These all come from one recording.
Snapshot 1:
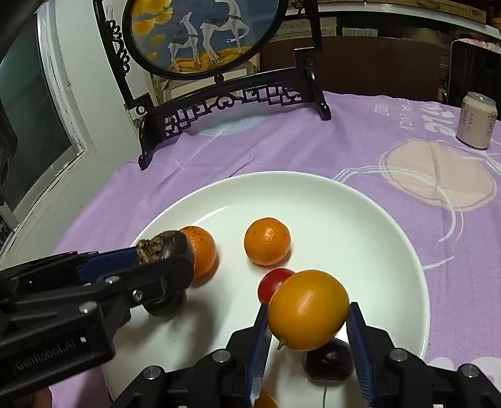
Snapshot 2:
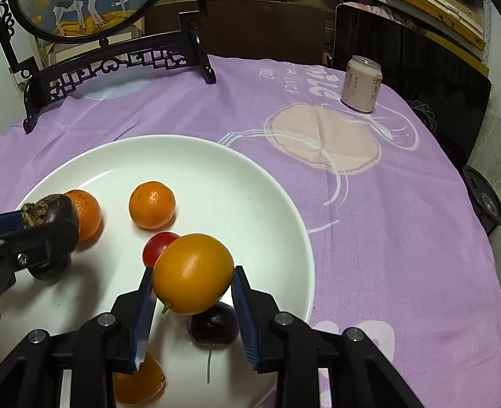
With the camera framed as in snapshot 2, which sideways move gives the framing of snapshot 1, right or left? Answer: left
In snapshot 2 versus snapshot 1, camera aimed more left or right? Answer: right
